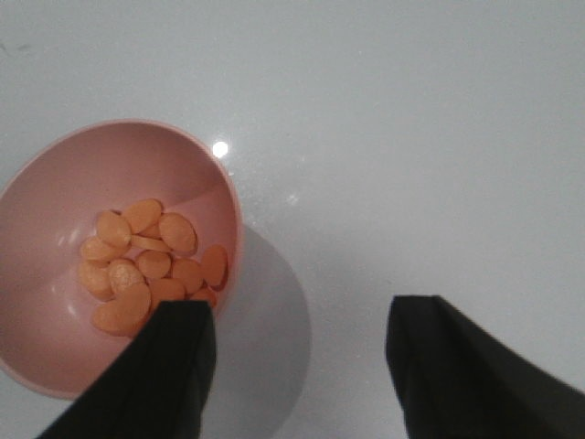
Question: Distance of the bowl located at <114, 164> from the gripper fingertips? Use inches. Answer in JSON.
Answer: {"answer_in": 7.1}

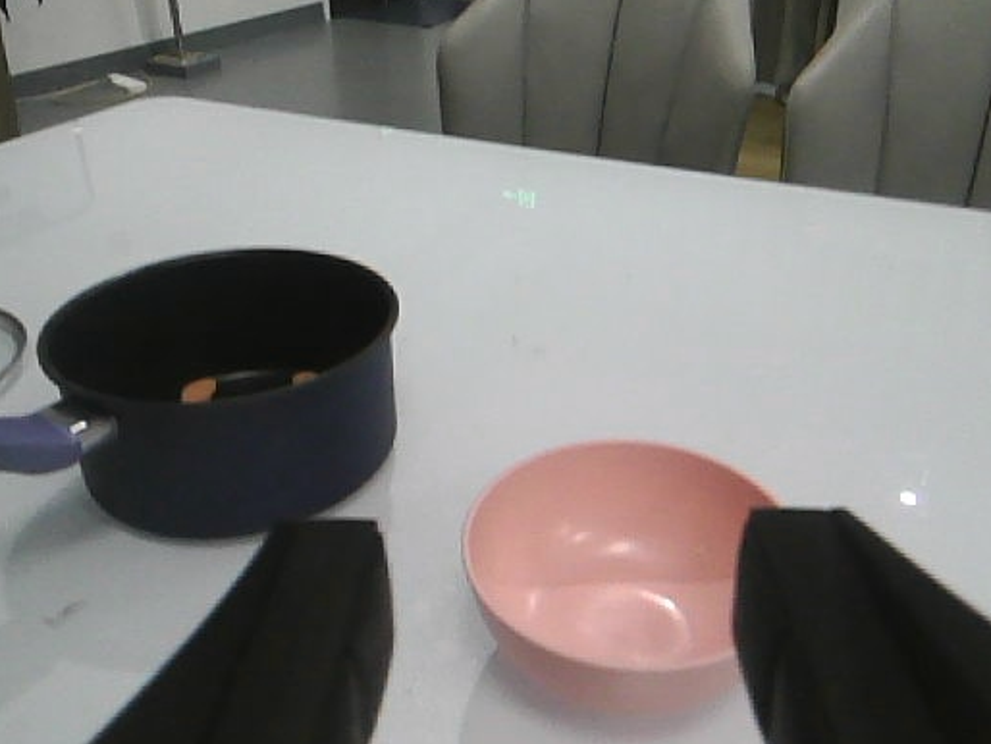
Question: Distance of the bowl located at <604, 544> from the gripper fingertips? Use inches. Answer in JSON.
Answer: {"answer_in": 12.6}

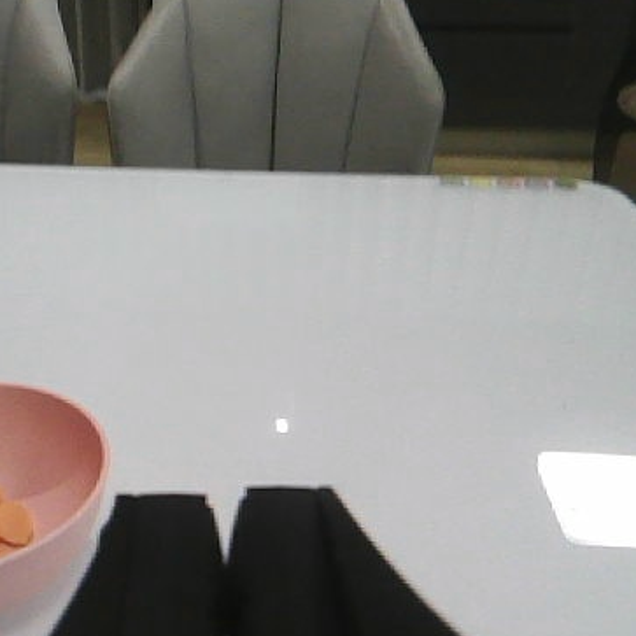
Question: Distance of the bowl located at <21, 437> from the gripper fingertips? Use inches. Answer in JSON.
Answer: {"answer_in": 13.0}

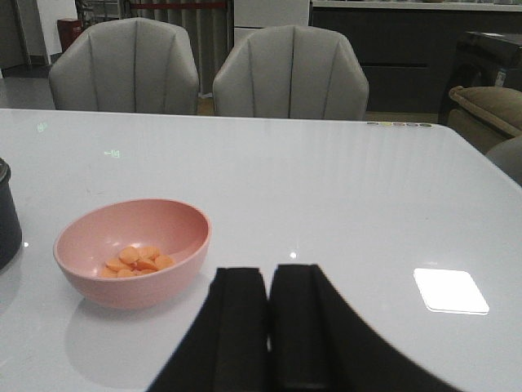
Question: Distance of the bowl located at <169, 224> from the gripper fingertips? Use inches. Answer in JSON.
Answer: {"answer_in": 12.6}

